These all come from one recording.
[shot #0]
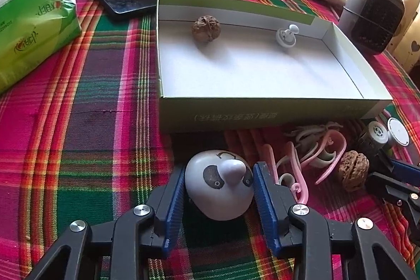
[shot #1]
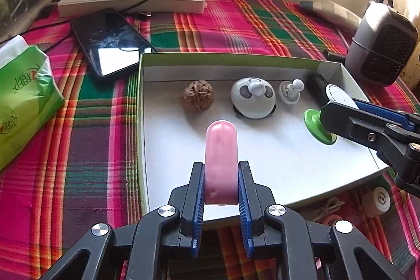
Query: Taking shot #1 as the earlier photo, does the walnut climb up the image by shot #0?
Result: Yes
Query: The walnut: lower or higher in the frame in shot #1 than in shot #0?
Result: Lower
